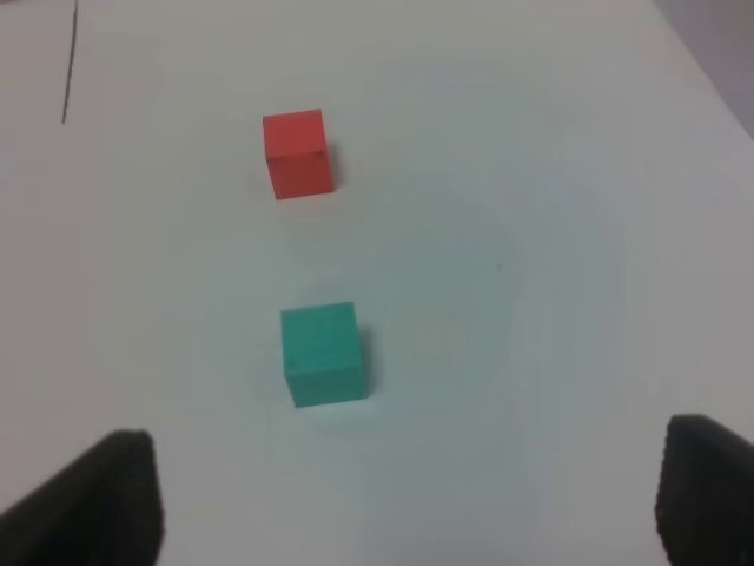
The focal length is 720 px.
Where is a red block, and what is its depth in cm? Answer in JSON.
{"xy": [295, 136], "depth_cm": 45.1}
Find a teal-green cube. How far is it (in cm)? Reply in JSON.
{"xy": [323, 366], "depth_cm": 34.9}
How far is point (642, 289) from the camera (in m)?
0.436
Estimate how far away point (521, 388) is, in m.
0.396
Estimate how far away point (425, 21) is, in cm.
61.2
